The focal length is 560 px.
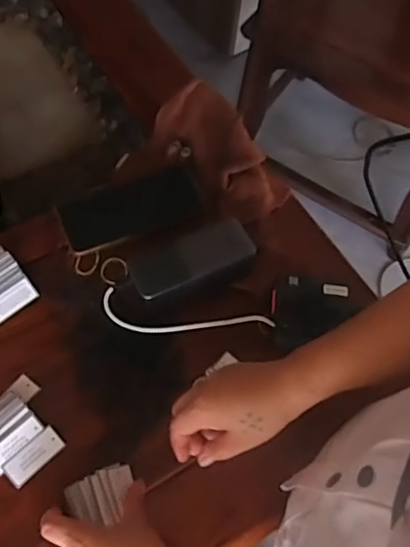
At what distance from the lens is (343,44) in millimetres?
1300

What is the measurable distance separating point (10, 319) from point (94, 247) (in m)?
0.122

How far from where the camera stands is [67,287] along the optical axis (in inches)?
24.18

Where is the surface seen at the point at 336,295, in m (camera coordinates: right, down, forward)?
(0.137, 0.024, 0.594)

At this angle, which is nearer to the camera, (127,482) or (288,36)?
(127,482)

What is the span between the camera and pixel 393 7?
1.298m

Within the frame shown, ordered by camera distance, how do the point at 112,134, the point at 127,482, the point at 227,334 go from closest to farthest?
the point at 127,482 < the point at 227,334 < the point at 112,134

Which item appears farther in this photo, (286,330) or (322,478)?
(286,330)

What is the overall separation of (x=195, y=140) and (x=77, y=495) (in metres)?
0.435

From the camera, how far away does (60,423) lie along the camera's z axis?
54.5 cm

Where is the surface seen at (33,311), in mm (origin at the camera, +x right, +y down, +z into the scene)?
(-186, 41, 593)

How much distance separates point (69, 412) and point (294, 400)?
23.6cm

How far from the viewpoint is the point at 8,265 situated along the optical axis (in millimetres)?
601

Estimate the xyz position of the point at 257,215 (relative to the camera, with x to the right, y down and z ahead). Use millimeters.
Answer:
(60, -68, 658)

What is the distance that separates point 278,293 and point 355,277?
10.5 cm

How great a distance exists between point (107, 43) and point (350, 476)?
2.354 feet

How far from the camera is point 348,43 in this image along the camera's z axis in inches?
51.41

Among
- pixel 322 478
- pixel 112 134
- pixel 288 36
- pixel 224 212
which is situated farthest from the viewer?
pixel 288 36

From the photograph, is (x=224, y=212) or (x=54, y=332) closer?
(x=54, y=332)

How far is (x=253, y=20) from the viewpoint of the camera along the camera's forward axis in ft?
3.945

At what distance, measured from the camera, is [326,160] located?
5.458 ft

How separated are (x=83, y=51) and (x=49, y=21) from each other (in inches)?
2.90

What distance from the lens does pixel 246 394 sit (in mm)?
448
